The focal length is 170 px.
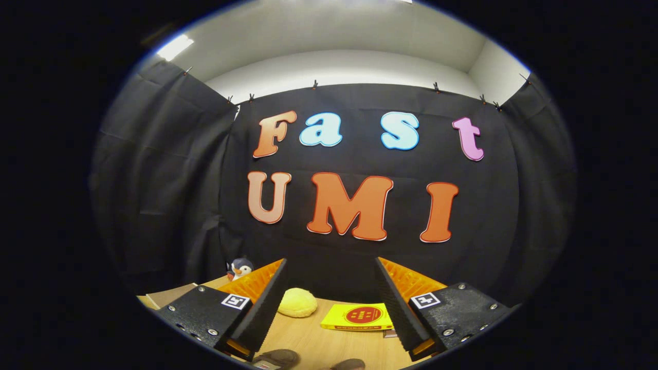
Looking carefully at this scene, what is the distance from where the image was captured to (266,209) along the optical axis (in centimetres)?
85.0

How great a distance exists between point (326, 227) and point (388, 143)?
53.2cm

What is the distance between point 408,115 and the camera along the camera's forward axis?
2.338 feet

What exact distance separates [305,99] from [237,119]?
1.845ft

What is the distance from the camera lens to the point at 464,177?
0.62 metres

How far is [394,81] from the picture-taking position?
0.83 metres

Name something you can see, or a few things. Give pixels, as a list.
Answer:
- lamp [174, 47]

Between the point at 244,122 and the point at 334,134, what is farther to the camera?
the point at 244,122

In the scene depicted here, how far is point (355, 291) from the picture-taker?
664mm

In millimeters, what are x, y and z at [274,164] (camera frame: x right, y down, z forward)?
(-328, -172, 865)

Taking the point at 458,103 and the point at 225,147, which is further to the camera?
the point at 225,147

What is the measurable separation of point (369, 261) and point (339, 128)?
74.1 centimetres

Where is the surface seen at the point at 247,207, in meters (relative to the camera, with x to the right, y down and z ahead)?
(-0.513, 0.105, 0.897)

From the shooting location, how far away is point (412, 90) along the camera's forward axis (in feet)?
2.35

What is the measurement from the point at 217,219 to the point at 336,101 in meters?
1.09

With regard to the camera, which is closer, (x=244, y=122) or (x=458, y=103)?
(x=458, y=103)

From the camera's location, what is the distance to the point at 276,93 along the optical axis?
942mm

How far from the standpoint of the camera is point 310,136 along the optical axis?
2.714 feet
